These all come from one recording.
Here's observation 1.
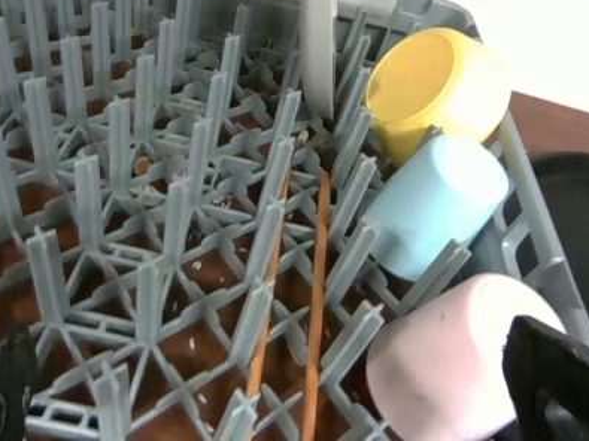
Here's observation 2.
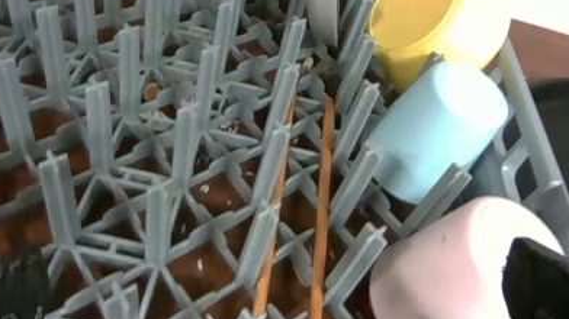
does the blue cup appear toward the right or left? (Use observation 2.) right
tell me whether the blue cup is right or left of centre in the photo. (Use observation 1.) right
